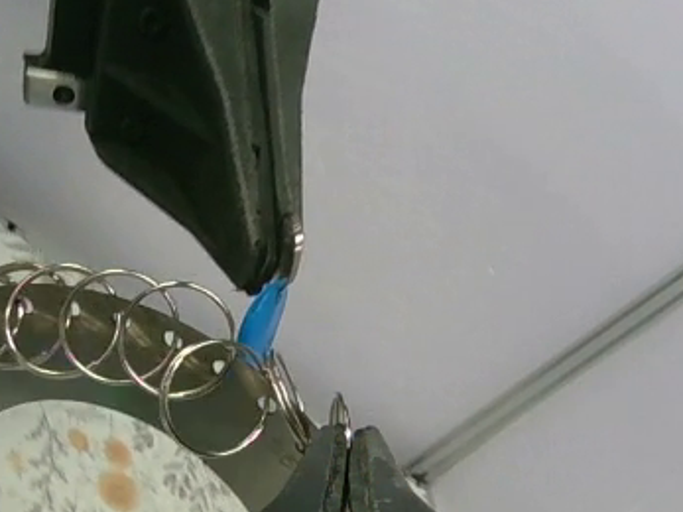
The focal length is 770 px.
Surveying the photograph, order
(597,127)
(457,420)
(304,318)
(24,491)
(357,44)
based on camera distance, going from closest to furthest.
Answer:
(24,491), (357,44), (597,127), (304,318), (457,420)

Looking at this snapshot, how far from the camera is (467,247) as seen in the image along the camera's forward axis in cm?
91.5

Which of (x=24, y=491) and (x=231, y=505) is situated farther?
(x=231, y=505)

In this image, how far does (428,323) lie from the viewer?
0.971 metres

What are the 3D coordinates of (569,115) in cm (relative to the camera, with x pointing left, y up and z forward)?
(-24.3, 14.8, 83.6)

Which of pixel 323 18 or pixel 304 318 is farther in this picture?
pixel 304 318

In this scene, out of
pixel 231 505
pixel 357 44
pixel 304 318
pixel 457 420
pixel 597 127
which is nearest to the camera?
pixel 231 505

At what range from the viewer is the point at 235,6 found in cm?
18.8

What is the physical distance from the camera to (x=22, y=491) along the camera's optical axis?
0.563 meters

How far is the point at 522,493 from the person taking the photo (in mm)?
965

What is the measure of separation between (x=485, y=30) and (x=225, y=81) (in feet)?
2.120

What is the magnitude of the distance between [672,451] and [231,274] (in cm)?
80.3

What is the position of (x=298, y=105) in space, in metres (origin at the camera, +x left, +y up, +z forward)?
(0.010, 0.036, 0.193)

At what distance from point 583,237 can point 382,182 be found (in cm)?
25.7

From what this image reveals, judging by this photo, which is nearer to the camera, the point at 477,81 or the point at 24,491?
the point at 24,491

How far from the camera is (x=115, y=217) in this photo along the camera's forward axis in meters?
0.852

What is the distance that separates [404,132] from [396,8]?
12.6 cm

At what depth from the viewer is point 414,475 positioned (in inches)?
43.43

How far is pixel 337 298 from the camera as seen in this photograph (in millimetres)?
936

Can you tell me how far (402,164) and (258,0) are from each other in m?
0.662

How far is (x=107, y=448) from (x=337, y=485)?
0.597m

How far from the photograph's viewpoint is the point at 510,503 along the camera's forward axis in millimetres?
969

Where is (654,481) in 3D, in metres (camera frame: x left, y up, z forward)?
(-0.353, -0.253, 0.837)
